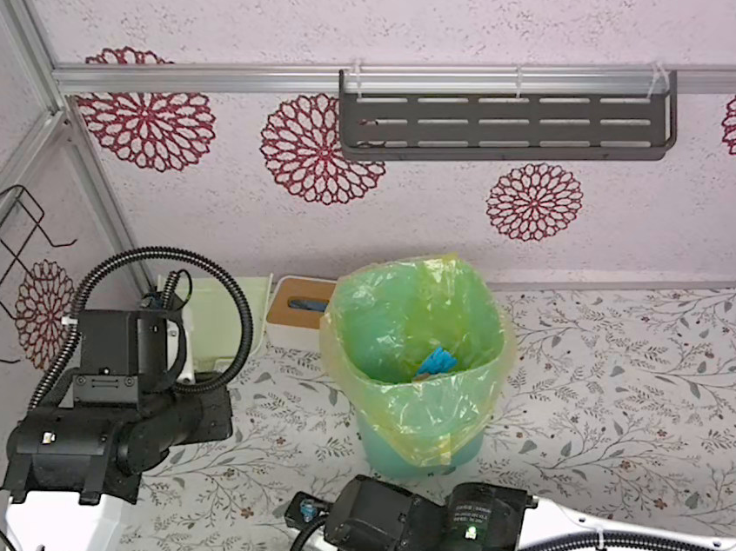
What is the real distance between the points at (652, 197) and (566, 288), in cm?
22.5
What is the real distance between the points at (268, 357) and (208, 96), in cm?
42.9
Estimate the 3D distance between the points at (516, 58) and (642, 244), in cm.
45.6
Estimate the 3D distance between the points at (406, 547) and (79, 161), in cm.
86.0
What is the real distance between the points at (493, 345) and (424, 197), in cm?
40.3
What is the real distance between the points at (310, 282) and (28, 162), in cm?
46.2
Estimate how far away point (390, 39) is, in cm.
91.3
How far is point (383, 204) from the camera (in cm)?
114.4
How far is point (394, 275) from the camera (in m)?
0.892
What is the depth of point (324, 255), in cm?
121.1
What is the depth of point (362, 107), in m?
0.948
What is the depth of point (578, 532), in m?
0.475
